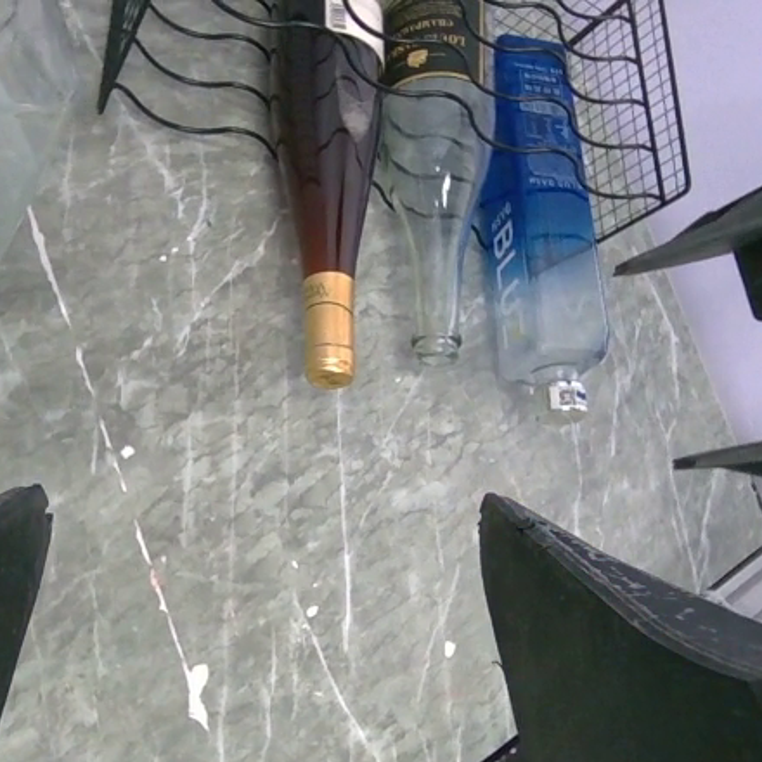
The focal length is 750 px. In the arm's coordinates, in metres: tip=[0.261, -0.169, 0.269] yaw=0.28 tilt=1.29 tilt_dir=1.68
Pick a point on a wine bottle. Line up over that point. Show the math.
Wine bottle: pixel (433, 151)
Going straight down, the gripper lands at: (5, 614)
Offset right in the picture ≈ 0.215 m
Offset up in the picture ≈ 0.307 m
Picture right, in the arm's axes = (cos(yaw), sin(yaw)) = (cos(0.28), sin(0.28)) = (0.961, 0.276)
Picture up, in the arm's axes = (-sin(yaw), cos(yaw)) = (-0.276, 0.961)
Move = offset right · picture right + offset up · picture up = 0.215 · (0.961, 0.276) + 0.307 · (-0.276, 0.961) = (0.122, 0.354) m
Target = tip + move = (0.261, -0.169) + (0.122, 0.354) = (0.383, 0.185) m
Length of the move = √(0.122² + 0.354²) = 0.374 m
Lined up already (within 0.02 m)? 0.374 ≥ 0.02, so no
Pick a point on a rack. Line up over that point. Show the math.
Rack: pixel (163, 47)
Going straight down, the gripper lands at: (5, 614)
Offset right in the picture ≈ 0.045 m
Offset up in the picture ≈ 0.363 m
Picture right, in the arm's axes = (cos(yaw), sin(yaw)) = (cos(0.28), sin(0.28)) = (0.961, 0.276)
Picture up, in the arm's axes = (-sin(yaw), cos(yaw)) = (-0.276, 0.961)
Move = offset right · picture right + offset up · picture up = 0.045 · (0.961, 0.276) + 0.363 · (-0.276, 0.961) = (-0.057, 0.361) m
Target = tip + move = (0.261, -0.169) + (-0.057, 0.361) = (0.204, 0.192) m
Length of the move = √((-0.057)² + 0.361²) = 0.365 m
Lined up already (within 0.02 m)? 0.365 ≥ 0.02, so no
